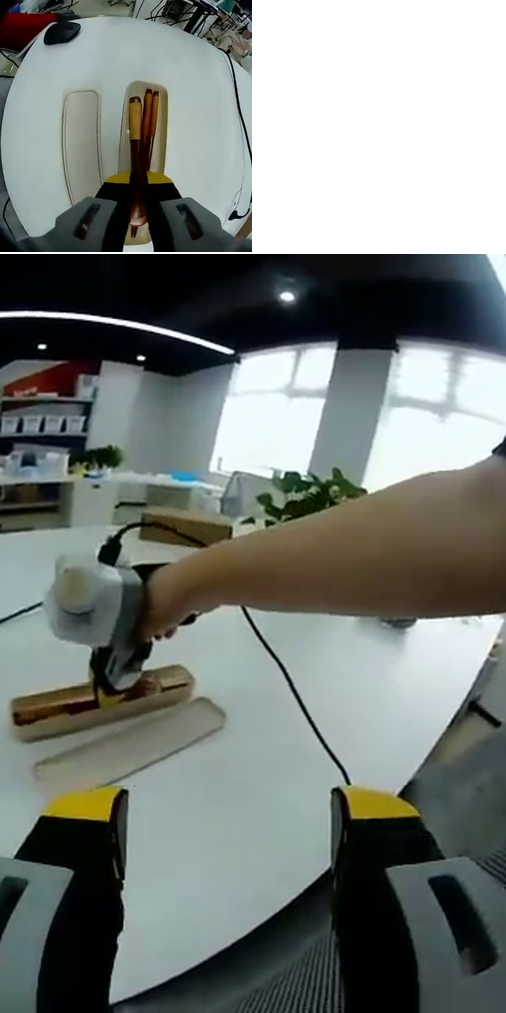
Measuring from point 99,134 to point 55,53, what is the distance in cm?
18.8

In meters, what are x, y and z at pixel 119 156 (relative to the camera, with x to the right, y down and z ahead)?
(-0.008, 0.037, 0.133)

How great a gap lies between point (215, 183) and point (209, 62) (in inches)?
10.66

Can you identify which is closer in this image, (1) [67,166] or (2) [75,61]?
(1) [67,166]

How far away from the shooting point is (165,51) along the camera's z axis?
0.542 ft

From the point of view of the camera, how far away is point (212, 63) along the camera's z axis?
0.581ft

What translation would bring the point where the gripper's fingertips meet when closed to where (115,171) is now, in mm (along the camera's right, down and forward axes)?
(-38, 6, 3)

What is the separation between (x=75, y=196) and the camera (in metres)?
0.120

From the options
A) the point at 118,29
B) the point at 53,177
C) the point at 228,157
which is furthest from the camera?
the point at 118,29

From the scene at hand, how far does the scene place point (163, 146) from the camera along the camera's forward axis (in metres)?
0.124

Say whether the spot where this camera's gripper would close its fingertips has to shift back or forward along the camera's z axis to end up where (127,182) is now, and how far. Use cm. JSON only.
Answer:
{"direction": "back", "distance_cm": 4.2}

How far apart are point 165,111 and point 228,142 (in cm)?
16.3

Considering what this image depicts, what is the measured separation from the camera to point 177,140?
143 mm

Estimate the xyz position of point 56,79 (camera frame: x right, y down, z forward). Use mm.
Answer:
(-115, -73, 143)

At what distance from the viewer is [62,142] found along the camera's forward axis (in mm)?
130

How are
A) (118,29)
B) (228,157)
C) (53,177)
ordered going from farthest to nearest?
(118,29)
(228,157)
(53,177)

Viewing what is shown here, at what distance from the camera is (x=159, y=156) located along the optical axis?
12.3 cm

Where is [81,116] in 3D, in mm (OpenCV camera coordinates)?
(-59, -12, 137)

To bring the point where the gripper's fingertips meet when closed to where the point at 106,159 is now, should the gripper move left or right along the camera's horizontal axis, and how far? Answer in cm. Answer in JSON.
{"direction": "left", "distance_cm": 4.8}

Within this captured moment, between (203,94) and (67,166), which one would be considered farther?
(203,94)

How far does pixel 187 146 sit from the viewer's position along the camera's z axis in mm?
142

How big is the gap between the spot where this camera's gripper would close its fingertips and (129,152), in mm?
27

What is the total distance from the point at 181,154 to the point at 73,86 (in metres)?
0.184

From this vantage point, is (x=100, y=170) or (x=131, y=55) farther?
(x=131, y=55)

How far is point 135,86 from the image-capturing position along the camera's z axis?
148 mm

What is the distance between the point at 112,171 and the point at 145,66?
16.0 centimetres
